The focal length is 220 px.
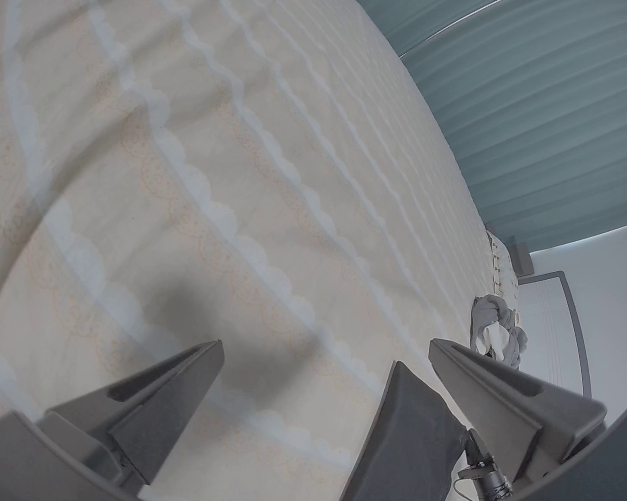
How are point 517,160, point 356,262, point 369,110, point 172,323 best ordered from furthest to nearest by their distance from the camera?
point 517,160 → point 369,110 → point 356,262 → point 172,323

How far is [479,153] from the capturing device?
1172 millimetres

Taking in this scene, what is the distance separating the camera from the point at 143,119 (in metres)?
0.106

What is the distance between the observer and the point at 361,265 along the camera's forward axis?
8.73 inches

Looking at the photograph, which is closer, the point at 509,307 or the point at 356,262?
the point at 356,262

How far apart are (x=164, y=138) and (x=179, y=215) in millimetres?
52

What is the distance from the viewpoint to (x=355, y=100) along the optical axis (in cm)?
30.7

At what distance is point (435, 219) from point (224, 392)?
0.468m

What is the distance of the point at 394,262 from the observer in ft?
0.880

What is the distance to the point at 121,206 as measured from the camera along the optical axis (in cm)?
9.6

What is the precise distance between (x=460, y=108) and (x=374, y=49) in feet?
3.081

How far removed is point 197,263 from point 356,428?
192 millimetres

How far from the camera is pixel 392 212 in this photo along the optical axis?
294 millimetres

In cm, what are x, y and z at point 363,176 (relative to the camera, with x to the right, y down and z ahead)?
(6.1, -9.1, 26.4)

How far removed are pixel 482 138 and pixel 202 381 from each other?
1.701m

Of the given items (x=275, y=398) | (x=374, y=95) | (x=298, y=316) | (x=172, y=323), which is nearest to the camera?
(x=172, y=323)

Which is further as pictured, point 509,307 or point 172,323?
point 509,307

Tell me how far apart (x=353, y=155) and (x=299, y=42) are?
0.194 metres

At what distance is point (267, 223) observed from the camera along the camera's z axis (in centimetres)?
16.0

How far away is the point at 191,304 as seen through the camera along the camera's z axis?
0.115m

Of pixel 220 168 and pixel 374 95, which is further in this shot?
pixel 374 95

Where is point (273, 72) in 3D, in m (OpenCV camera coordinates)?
(-0.045, -0.186, 0.194)

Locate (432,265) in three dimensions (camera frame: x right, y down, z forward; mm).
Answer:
(204, 27, 358)
